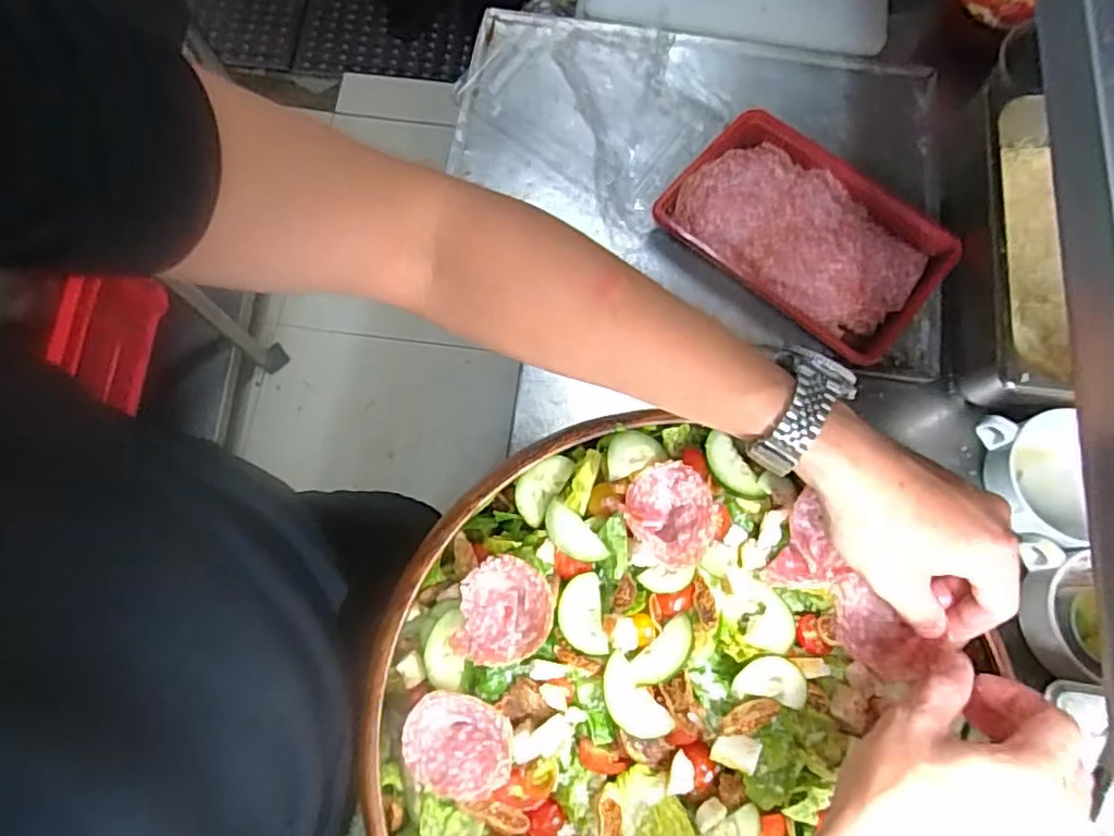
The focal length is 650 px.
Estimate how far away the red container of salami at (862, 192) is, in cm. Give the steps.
Edge pixels: (699, 154), (917, 313)
Physical span ≈ 23.5 cm
Span in the image = √((917 − 699)² + (313 − 154)²) = 270 px
Distance from the camera = focal length × physical span ÷ span in the image = 650 × 23.5 ÷ 270 = 56.6 cm
